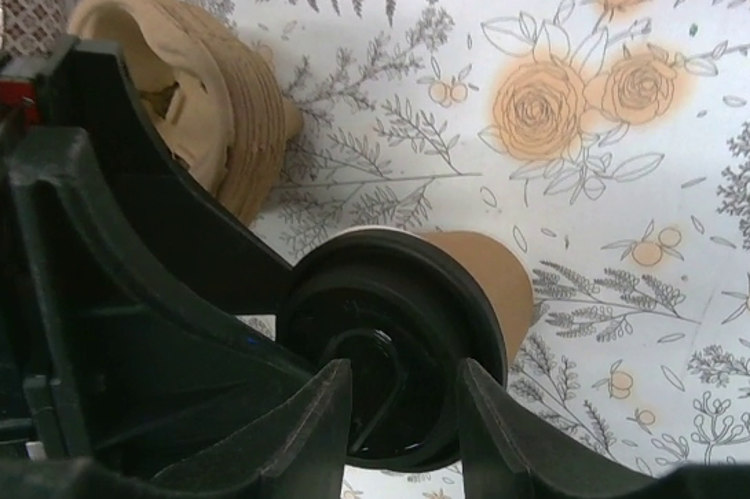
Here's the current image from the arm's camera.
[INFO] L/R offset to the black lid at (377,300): 0.008 metres to the left
